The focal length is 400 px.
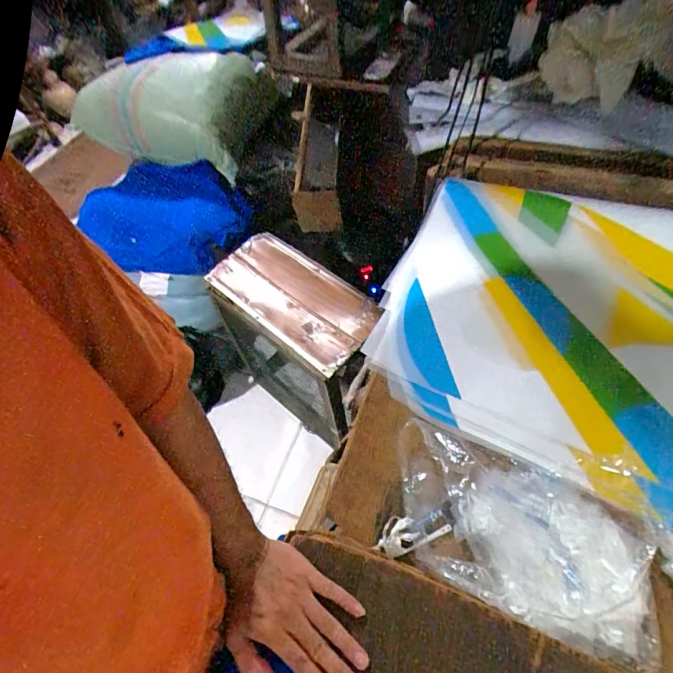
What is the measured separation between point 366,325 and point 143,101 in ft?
3.227

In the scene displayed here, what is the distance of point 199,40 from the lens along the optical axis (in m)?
1.234

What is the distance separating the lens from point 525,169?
887 mm

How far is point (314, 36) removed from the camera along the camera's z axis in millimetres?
1263

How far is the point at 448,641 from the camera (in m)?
0.427

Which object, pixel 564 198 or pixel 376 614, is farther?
pixel 564 198

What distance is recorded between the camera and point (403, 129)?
1.073 m

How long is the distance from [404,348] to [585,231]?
0.354m

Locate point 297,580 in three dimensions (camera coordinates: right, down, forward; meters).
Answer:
(-0.043, 0.268, 0.442)

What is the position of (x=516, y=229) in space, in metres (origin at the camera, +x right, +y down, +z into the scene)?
(0.318, -0.190, 0.712)

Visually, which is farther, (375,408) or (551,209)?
(551,209)

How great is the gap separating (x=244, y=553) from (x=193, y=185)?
1145 mm

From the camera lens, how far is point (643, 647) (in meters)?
0.436

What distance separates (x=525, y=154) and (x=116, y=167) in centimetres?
127.3

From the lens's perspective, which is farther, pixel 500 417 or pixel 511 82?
pixel 511 82

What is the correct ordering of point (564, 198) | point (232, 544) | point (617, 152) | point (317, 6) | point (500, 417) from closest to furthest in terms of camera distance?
point (232, 544), point (500, 417), point (564, 198), point (617, 152), point (317, 6)

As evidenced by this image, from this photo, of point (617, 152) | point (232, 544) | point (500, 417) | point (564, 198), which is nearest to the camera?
point (232, 544)

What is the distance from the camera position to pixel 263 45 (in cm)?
119.9

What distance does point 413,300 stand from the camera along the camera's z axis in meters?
0.681

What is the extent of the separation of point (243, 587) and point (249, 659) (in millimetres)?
68

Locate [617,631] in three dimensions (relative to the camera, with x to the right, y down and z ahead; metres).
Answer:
(0.308, 0.324, 0.441)

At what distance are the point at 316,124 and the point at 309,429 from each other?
3.416 feet

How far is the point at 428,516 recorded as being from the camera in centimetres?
52.1
